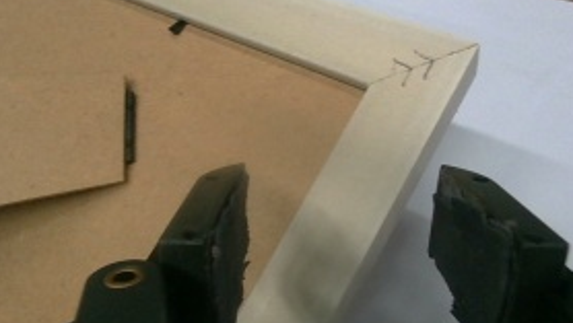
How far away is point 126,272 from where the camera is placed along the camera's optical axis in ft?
0.225

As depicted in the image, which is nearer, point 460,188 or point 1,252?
point 460,188

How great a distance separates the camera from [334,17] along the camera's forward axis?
143 mm

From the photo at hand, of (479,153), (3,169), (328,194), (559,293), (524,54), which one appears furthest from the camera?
(524,54)

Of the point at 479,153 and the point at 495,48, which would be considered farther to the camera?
the point at 495,48

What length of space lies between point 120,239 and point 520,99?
0.598 feet

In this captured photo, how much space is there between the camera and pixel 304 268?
11.7 cm

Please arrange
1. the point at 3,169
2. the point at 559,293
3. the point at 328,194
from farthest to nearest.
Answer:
the point at 3,169 → the point at 328,194 → the point at 559,293

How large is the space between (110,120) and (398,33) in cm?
9.7

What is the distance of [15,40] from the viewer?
196 millimetres

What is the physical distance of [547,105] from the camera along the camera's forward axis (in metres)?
0.202

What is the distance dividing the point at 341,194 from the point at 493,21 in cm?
18.6

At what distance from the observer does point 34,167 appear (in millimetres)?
149

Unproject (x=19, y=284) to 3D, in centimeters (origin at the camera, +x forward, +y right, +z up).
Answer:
(14.1, -8.4, -3.9)

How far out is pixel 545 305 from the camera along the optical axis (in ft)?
0.224

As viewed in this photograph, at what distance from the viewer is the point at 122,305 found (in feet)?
0.200

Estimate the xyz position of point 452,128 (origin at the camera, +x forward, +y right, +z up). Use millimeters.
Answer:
(204, 76, 15)

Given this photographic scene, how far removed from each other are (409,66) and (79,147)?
10.9cm

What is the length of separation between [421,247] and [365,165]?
3.21 inches

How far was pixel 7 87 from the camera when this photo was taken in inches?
6.09

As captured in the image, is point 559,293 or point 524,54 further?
point 524,54

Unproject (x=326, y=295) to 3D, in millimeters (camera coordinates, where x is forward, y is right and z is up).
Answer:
(111, 10, -34)

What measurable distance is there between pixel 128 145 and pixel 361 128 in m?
0.083
